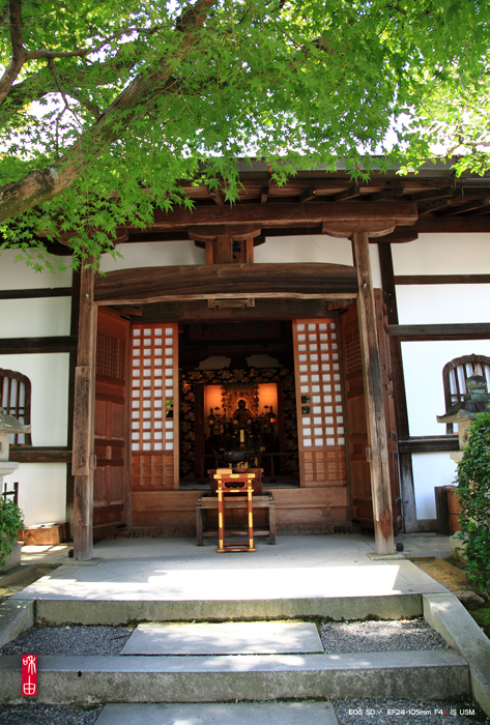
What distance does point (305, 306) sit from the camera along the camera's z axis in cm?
712

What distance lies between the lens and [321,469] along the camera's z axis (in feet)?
23.0

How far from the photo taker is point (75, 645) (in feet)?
11.9

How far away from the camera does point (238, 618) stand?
391cm

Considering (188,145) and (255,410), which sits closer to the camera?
(188,145)

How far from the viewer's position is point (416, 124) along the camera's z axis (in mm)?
4980

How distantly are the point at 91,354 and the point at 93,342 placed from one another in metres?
0.15

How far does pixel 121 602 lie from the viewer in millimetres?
3957

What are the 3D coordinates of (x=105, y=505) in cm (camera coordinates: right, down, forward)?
(-177, 182, 645)

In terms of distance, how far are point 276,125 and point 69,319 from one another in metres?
4.28

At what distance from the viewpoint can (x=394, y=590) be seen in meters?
4.02

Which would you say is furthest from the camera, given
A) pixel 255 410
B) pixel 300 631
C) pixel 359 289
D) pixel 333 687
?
pixel 255 410

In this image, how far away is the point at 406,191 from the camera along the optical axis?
226 inches

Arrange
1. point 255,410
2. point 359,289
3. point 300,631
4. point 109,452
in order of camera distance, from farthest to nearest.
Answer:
point 255,410 > point 109,452 > point 359,289 > point 300,631

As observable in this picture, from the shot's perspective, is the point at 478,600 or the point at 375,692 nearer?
the point at 375,692

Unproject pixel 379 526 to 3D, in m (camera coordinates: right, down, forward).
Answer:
(1.39, 1.70, 5.27)

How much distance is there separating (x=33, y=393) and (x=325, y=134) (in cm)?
505

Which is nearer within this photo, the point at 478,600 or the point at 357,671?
the point at 357,671

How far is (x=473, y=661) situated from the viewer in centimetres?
317

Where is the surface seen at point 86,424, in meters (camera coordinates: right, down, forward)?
(-1.70, 0.66, 5.46)

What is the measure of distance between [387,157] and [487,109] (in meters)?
3.20

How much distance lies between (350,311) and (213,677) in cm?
485

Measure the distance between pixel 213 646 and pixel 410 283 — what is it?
5.25m
